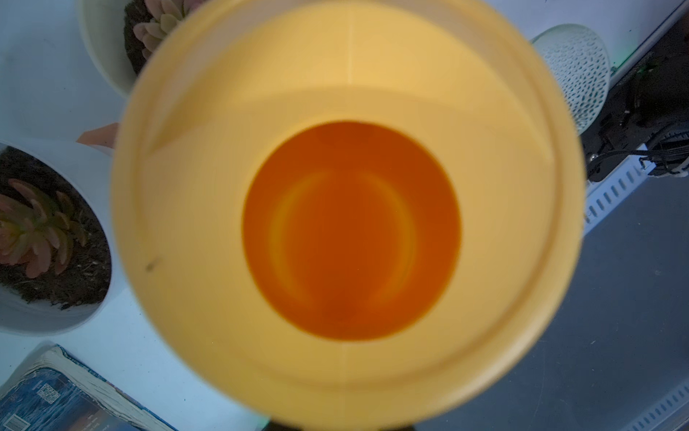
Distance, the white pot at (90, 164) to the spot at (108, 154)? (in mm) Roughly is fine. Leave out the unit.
33
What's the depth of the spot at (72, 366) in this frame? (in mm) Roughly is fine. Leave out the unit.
298
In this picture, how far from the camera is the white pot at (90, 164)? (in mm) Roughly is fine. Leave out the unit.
163
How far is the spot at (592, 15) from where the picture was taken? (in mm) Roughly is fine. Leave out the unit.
260
